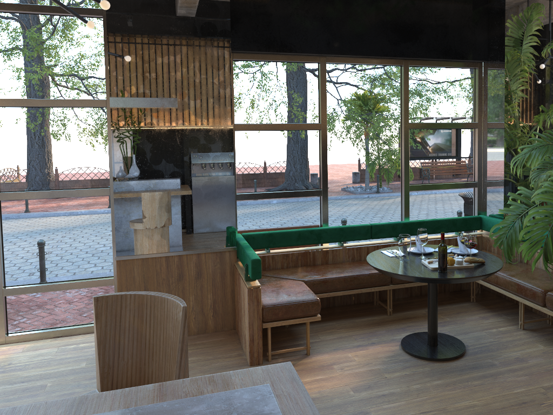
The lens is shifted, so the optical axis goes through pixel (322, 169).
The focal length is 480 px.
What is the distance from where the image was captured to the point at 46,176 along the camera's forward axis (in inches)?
170

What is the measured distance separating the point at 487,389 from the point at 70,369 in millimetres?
3136

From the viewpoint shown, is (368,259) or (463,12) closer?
(368,259)

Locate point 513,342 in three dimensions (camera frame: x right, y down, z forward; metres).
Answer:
(1.64, 1.48, 4.10)

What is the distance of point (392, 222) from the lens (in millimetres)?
5225

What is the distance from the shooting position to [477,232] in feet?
18.5

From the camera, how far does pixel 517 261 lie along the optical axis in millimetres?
4774

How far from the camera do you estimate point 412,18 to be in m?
5.20

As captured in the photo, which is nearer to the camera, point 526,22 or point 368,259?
point 368,259

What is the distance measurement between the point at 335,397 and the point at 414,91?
339 centimetres

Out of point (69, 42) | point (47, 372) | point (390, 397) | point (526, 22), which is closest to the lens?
point (390, 397)

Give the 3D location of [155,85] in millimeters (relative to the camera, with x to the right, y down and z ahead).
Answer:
(-1443, -727, 4154)

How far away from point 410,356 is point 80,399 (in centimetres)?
301

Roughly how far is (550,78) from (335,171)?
2.67 metres

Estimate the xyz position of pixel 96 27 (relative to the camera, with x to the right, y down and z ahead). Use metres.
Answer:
(-2.06, -1.29, 4.38)

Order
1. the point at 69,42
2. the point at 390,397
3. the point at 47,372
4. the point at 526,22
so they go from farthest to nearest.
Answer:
the point at 526,22 > the point at 69,42 > the point at 47,372 > the point at 390,397

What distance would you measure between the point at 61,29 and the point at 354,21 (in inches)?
109

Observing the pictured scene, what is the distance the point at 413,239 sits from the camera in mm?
5339

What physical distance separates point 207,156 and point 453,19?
313cm

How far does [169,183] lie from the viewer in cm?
423

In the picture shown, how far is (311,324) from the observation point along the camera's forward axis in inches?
180

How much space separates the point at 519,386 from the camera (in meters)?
3.38

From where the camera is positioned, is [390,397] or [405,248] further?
[405,248]
